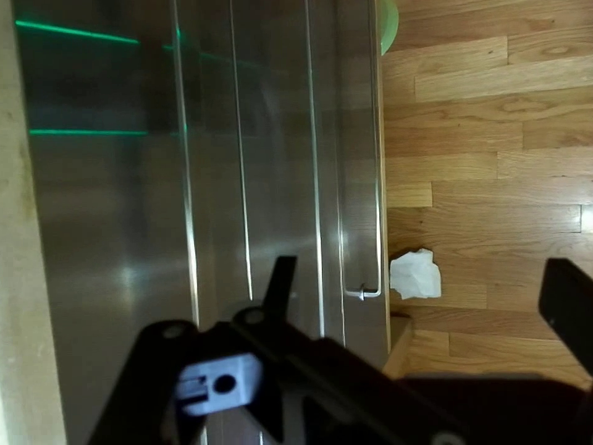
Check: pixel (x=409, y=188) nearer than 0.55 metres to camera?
nope
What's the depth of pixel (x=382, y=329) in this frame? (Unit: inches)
31.3
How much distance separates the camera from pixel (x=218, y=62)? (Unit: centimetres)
34.6
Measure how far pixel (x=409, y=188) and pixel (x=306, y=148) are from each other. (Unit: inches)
23.3
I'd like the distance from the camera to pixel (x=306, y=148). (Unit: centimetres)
47.2
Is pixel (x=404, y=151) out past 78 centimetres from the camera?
yep
